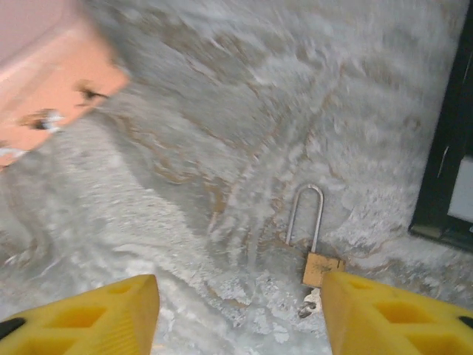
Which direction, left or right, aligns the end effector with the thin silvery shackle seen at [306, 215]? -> Right.
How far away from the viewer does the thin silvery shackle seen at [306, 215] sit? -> Approximately 24 centimetres.
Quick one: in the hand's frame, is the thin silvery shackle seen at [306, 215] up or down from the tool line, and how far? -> 6 centimetres down.
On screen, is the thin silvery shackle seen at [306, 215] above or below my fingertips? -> Above.
